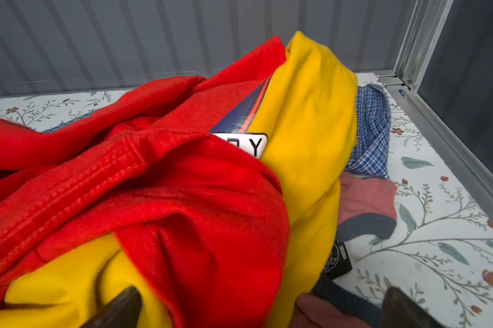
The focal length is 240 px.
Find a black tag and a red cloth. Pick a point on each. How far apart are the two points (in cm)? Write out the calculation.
Black tag: pixel (338, 265), depth ≈ 19.1 cm
Red cloth: pixel (159, 184), depth ≈ 12.4 cm
Difference across the image ≈ 13.1 cm
Depth difference = 19.1 - 12.4 = 6.7 cm
Distance = sqrt(difference across the image^2 + depth difference^2) = sqrt(13.1^2 + 6.7^2) = 14.7 cm
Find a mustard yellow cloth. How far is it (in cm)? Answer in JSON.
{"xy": [305, 117], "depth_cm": 16.4}
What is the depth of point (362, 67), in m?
0.460
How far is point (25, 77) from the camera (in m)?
0.449
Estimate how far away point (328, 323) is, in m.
0.162
